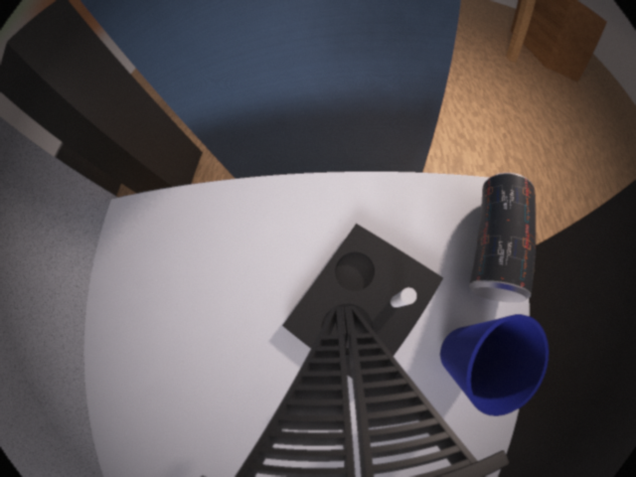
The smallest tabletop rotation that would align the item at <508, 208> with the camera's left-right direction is 69°.
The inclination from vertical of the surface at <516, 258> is 80°.
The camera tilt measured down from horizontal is 68°.
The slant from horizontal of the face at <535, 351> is 83°.
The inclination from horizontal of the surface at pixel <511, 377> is 83°.
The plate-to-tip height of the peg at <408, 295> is 0.07 m.
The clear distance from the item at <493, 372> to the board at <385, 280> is 0.04 m.
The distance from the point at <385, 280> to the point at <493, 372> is 0.14 m.
